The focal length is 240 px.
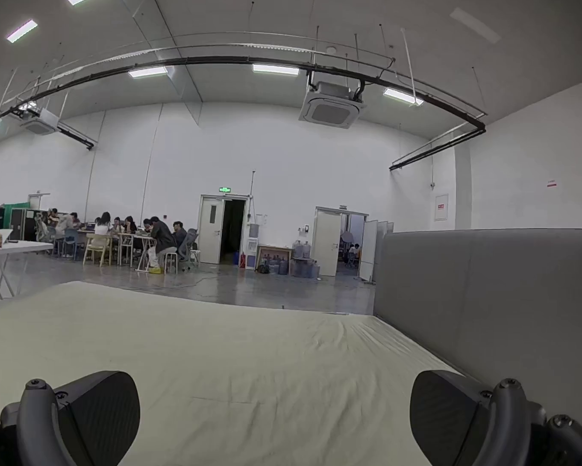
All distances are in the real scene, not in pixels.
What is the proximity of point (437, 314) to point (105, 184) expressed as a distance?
9198mm

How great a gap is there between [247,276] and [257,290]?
142.0 cm

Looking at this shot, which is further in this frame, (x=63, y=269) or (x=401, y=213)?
(x=401, y=213)

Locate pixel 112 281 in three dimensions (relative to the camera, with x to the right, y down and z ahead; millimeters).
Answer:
(-2904, 728, 3184)

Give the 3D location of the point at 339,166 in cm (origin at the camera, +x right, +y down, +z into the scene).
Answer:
(156.8, -215.9, 769.6)

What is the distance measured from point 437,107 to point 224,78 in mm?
6220

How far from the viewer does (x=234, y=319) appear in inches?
41.50

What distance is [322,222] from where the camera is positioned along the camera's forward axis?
758.2 cm

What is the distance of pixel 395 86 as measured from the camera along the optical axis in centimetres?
353.5

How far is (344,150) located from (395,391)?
7989 millimetres

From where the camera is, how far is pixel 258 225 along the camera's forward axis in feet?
23.914

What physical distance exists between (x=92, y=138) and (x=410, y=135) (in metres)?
11.601

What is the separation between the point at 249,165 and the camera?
7342 mm

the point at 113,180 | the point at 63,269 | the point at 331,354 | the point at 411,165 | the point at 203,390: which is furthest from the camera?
the point at 411,165

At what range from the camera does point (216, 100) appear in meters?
7.123

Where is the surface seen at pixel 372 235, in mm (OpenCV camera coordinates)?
(2407, 49, 6965)

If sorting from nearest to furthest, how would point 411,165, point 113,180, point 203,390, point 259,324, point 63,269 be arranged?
point 203,390 < point 259,324 < point 63,269 < point 113,180 < point 411,165

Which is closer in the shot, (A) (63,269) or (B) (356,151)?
(A) (63,269)

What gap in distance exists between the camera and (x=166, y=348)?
65.0 centimetres

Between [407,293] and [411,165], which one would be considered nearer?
[407,293]

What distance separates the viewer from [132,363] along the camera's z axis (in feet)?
1.680

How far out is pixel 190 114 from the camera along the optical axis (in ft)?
23.262

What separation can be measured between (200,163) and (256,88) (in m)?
2.892
